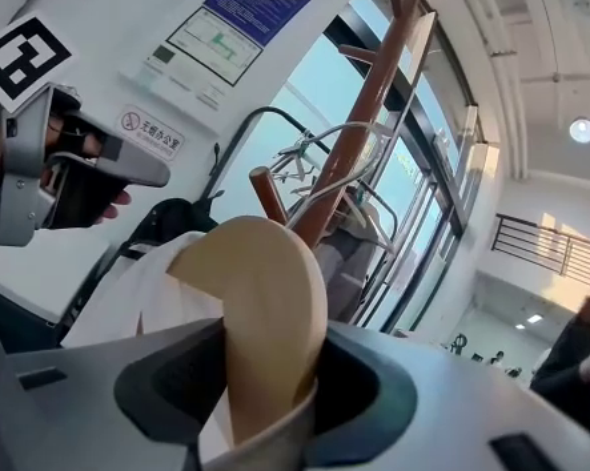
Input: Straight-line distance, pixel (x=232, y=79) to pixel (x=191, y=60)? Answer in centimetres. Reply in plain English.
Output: The 3D distance between pixel (x=232, y=79) and pixel (x=191, y=60) comes to 15.8 cm.
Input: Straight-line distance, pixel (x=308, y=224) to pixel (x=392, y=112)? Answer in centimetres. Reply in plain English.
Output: The 3D distance between pixel (x=308, y=224) and pixel (x=392, y=112) comes to 178.9 cm.
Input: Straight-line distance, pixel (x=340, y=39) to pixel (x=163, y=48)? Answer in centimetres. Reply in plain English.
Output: The 3D distance between pixel (x=340, y=39) and pixel (x=163, y=48) comes to 123.3 cm.
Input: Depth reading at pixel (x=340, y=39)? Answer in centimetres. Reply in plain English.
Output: Seen from the camera, pixel (x=340, y=39) lies at a depth of 101.9 cm.
